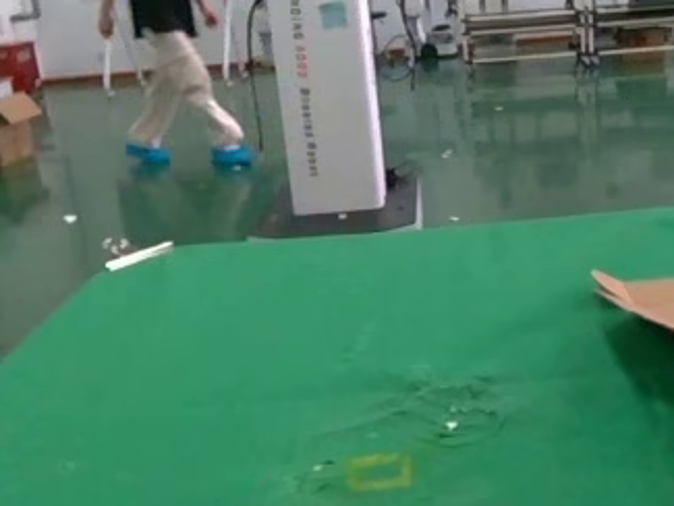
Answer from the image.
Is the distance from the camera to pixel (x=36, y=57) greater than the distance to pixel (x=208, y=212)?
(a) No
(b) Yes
(b) Yes
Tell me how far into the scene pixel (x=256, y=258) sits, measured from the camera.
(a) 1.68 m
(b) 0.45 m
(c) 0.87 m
(c) 0.87 m
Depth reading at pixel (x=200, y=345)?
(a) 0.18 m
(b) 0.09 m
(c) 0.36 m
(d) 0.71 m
(d) 0.71 m
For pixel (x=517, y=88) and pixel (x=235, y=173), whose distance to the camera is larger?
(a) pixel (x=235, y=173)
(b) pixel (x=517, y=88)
(b) pixel (x=517, y=88)
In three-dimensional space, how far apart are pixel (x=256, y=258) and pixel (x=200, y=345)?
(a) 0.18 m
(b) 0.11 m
(a) 0.18 m
